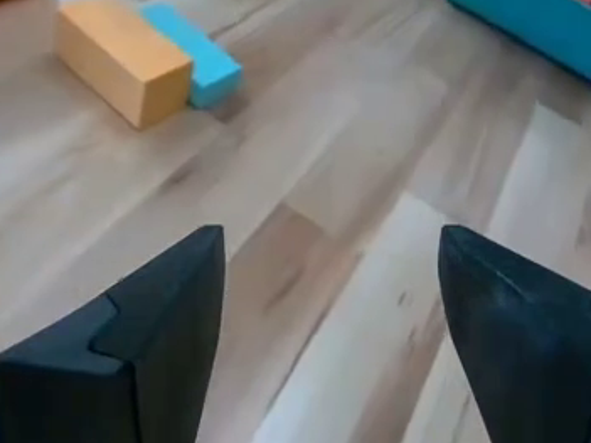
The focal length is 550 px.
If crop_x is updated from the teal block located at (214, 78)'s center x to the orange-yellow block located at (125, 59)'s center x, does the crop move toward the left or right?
left
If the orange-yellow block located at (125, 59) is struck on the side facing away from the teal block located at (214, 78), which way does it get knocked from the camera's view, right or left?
right
